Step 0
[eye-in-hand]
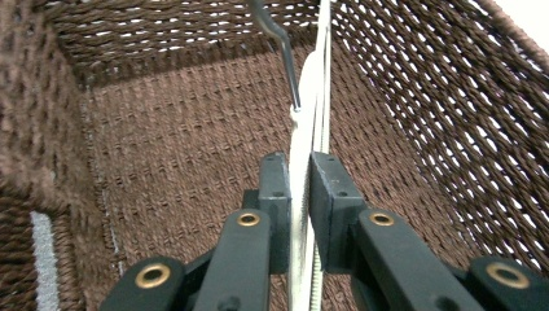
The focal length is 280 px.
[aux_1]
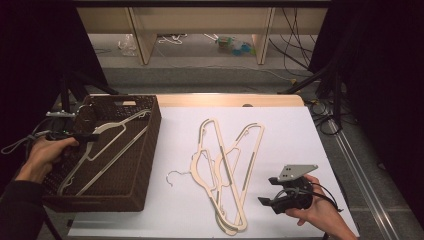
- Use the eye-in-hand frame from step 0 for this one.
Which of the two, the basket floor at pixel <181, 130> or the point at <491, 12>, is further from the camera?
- The basket floor at pixel <181, 130>.
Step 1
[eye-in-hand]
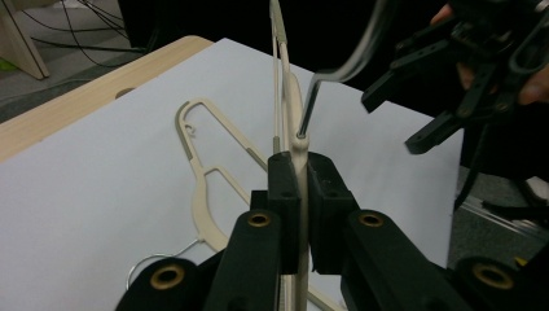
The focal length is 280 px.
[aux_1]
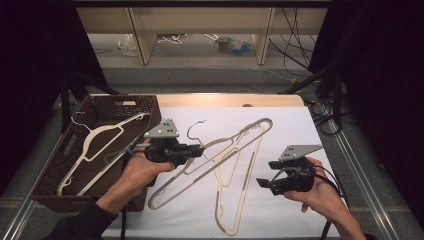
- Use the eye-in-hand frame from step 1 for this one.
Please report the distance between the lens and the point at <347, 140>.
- Roughly 0.435 m.
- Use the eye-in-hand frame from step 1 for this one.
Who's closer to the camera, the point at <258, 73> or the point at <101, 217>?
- The point at <101, 217>.
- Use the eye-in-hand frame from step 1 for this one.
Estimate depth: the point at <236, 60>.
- Roughly 0.556 m.
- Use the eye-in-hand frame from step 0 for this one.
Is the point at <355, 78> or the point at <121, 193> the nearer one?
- The point at <121, 193>.
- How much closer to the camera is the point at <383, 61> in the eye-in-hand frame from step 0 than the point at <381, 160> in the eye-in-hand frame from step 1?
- 0.159 m.
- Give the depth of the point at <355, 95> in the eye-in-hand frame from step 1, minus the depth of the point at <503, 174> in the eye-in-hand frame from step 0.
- 0.329 m.
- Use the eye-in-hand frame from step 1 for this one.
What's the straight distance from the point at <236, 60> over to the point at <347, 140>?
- Roughly 0.279 m.
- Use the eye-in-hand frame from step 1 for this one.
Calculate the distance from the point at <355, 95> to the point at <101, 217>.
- Roughly 0.438 m.
